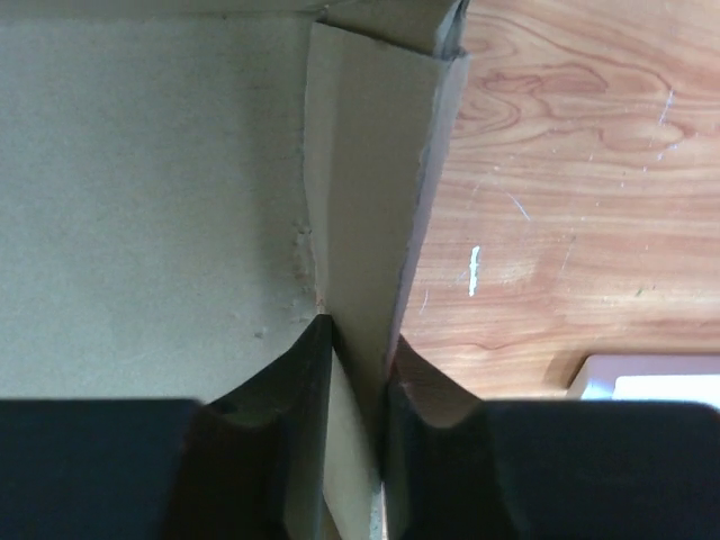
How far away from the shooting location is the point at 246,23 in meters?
0.121

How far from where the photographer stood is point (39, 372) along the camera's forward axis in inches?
6.23

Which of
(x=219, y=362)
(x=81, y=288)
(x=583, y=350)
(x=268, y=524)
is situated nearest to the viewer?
(x=268, y=524)

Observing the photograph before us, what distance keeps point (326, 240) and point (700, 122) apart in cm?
17.6

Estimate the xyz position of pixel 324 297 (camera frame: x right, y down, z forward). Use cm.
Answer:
(-1.1, 1.0, 14.8)

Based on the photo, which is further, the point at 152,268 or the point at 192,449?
the point at 152,268

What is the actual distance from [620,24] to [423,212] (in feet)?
0.433

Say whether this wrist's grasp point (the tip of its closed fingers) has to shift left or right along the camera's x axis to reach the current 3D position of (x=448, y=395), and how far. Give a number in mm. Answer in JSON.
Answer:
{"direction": "right", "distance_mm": 23}

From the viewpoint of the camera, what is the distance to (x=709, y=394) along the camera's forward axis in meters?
0.270

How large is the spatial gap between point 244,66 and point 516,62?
0.310 ft

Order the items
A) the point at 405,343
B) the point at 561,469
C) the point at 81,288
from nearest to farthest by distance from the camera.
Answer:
the point at 561,469 < the point at 405,343 < the point at 81,288

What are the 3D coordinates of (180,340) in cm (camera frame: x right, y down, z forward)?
(-6.7, 2.8, 16.6)

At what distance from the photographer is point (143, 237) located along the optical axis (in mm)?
144

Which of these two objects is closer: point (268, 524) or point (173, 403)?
point (173, 403)

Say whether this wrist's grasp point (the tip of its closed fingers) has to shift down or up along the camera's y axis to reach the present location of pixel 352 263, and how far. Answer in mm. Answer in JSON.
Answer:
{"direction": "up", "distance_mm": 20}

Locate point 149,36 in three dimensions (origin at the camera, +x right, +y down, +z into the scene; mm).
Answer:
(-56, -62, 117)

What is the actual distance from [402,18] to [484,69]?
85mm

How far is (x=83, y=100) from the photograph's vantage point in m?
0.121

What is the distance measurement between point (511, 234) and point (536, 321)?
59mm

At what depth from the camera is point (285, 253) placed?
0.520 ft

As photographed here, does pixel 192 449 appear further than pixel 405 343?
No

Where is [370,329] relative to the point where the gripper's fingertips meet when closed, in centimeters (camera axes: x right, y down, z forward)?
(1.0, -0.4, -4.0)

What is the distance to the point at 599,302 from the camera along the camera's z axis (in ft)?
0.756

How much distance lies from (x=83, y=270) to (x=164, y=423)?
135 millimetres

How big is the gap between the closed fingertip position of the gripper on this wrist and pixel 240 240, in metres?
0.045

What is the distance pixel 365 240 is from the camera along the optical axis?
0.346 feet

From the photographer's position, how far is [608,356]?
9.90 inches
